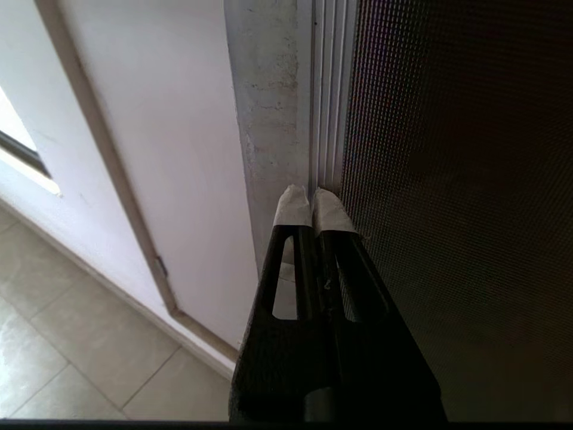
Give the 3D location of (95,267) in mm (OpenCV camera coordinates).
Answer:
(-821, 225, 1633)

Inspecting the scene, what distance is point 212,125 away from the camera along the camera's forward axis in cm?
61.9

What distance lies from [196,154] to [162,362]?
1.027m

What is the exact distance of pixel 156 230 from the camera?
1036mm

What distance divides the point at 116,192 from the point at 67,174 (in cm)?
24.4

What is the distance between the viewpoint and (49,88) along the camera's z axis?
81.9 centimetres

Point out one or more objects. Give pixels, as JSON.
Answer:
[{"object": "glass", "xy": [491, 179]}]

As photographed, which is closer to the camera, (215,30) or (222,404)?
(215,30)

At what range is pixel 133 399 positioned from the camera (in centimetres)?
133.4

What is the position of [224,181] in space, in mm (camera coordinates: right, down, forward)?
(-113, -60, 697)

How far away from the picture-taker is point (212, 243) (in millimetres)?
882

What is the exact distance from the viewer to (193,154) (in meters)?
0.700

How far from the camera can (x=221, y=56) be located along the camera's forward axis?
51.5cm

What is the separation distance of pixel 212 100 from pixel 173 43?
0.093 m

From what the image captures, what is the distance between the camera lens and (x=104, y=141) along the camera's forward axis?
34.08 inches

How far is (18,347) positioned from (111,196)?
0.956 metres

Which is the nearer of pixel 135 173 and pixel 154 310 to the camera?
pixel 135 173

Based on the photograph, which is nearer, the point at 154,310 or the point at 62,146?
the point at 62,146
